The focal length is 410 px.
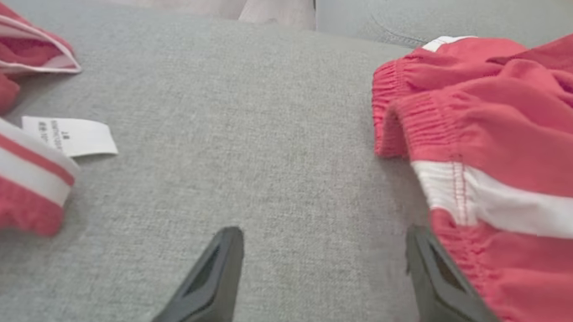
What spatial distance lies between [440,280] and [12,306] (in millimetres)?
128

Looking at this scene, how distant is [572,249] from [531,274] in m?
0.024

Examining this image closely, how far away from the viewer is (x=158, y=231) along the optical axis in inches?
6.17

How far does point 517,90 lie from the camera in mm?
155

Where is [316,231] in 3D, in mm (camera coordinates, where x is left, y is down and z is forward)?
(-12, 28, 164)

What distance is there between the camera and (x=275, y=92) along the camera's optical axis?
25.1 centimetres

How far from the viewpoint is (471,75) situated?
21.3 cm

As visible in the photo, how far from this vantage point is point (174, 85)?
0.244 meters

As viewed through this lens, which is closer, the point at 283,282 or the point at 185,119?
the point at 283,282

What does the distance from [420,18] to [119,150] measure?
0.512 meters

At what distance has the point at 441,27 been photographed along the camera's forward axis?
570 mm

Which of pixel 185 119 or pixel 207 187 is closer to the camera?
pixel 207 187

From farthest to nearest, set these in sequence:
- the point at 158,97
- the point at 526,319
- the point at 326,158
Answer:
the point at 158,97
the point at 326,158
the point at 526,319

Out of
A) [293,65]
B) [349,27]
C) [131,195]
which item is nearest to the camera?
[131,195]

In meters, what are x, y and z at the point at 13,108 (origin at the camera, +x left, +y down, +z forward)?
(0.132, -0.025, 0.212)

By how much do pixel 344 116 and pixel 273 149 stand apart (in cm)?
5.5

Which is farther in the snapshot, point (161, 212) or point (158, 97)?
point (158, 97)

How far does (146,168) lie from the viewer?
0.184 metres

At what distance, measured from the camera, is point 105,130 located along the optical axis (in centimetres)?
19.9

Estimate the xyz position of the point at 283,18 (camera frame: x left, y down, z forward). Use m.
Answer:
(0.008, -0.526, 1.594)

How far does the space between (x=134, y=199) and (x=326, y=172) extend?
0.274 ft

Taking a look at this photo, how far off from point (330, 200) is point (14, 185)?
0.114 meters

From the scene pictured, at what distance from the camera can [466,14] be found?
1.979ft
